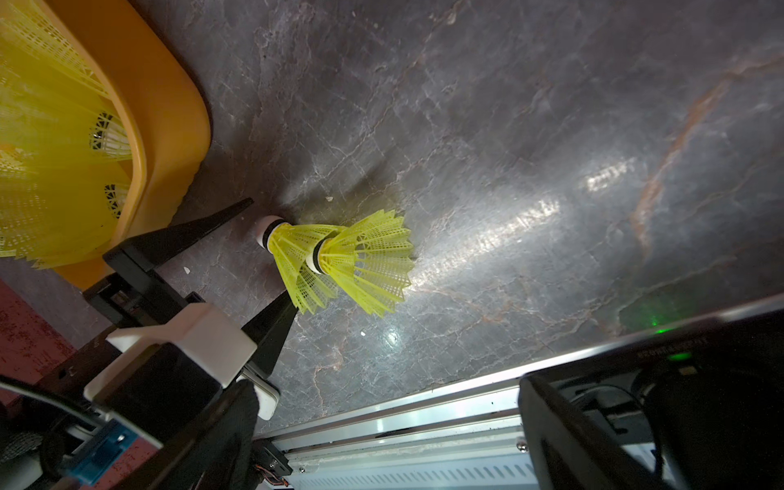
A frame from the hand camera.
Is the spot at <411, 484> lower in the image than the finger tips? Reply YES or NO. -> YES
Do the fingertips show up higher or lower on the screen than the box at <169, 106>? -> lower
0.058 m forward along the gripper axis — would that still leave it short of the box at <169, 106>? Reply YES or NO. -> YES
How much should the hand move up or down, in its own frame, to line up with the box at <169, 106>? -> 8.1 cm up
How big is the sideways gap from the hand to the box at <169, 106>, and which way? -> 14.1 cm to the left
